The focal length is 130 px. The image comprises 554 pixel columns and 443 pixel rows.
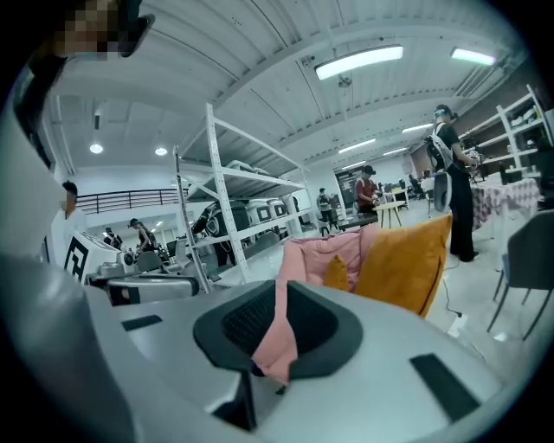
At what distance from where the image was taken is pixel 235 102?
5.193ft

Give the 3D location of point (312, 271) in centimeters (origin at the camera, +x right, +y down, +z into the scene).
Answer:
(19.3, 34.0, 78.8)

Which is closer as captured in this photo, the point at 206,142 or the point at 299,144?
the point at 206,142

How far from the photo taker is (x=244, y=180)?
1.10m

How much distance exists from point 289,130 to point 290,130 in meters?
0.02

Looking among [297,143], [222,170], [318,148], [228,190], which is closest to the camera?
[222,170]

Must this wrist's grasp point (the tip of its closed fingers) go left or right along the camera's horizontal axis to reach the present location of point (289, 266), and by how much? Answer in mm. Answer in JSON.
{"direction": "right", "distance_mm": 56}

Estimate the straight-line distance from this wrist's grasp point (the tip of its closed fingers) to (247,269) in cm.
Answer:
71.9

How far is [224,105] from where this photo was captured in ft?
5.17

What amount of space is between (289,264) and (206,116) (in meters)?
1.18

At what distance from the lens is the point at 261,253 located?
170.0 cm

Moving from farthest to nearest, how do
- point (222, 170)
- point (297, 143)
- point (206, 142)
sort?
point (297, 143), point (206, 142), point (222, 170)

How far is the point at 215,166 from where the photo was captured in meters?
0.72

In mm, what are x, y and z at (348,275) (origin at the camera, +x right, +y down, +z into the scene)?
(382, 330, 667)

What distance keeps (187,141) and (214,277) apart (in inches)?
48.51

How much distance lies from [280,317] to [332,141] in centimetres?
471.7

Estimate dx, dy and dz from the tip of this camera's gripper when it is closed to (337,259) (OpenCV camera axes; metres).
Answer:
(0.273, 0.145, 0.479)

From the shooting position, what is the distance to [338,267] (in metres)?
0.58

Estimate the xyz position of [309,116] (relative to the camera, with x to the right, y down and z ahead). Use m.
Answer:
(0.599, -2.205, 2.380)

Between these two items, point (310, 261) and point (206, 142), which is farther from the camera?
point (206, 142)

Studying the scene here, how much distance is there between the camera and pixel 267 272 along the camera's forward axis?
3.447ft

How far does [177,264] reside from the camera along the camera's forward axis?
191.3cm

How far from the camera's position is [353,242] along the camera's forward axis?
710 millimetres

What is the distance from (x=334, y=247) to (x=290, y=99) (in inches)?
97.49

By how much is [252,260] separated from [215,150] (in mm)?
1191

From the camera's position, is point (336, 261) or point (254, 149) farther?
point (254, 149)

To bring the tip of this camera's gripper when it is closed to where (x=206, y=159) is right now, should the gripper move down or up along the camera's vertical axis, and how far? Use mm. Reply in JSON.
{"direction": "up", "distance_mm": 682}
